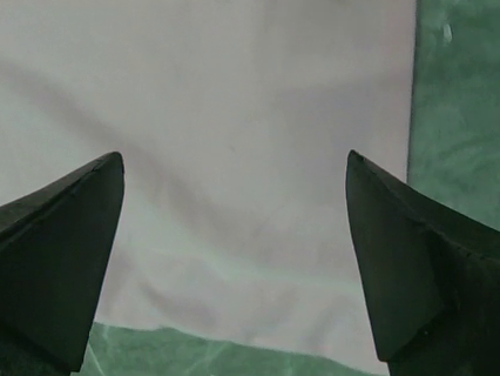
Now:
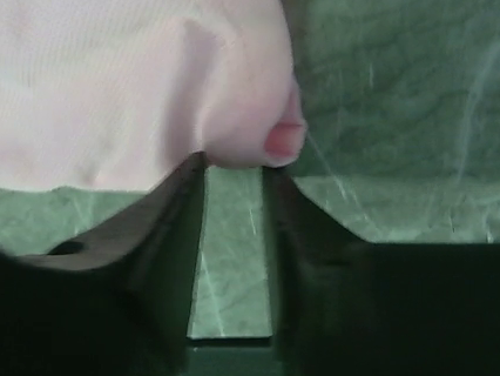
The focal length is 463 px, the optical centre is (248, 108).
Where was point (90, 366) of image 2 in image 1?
on the gripper
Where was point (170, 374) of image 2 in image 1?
on the gripper
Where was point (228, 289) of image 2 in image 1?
out of view
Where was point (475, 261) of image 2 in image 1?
on the gripper
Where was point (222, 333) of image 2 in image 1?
out of view
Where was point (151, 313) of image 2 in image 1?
on the gripper
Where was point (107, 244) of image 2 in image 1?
on the gripper
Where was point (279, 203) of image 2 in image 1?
on the gripper
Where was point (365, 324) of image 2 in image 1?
on the gripper
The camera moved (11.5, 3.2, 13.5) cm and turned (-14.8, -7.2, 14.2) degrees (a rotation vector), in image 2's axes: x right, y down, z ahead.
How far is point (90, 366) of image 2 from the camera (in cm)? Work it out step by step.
In image 1: it moves with the camera, so can't triangulate
Depth by eye: about 5.6 cm
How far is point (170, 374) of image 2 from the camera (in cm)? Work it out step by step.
In image 1: it moves with the camera, so can't triangulate
Depth by eye: about 8.9 cm
